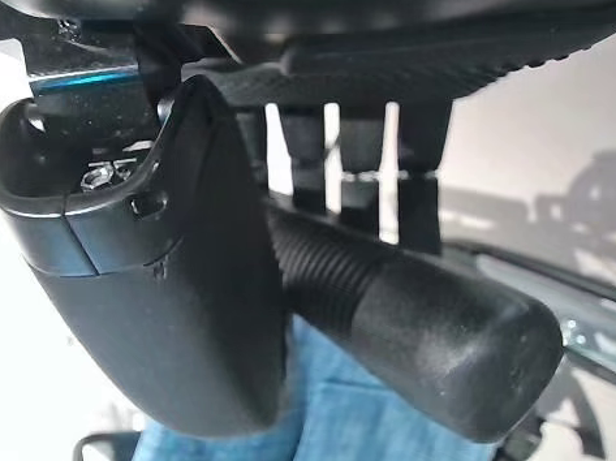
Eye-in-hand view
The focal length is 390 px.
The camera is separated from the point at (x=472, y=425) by 3 inches.
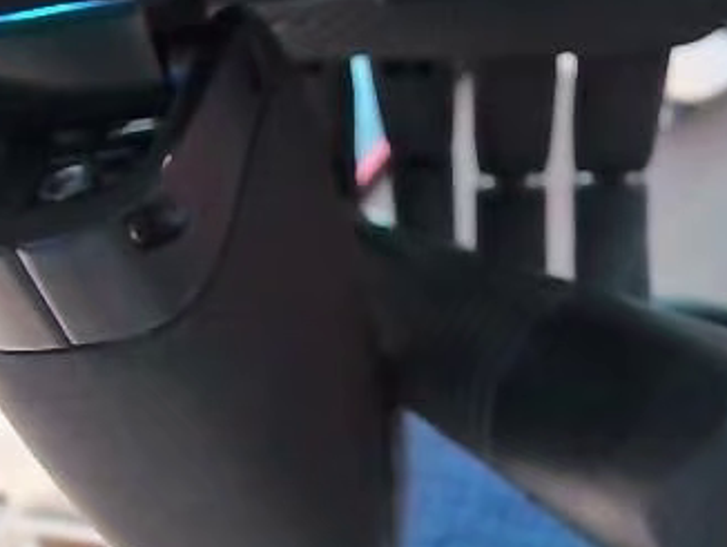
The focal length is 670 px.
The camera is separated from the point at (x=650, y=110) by 5 inches.
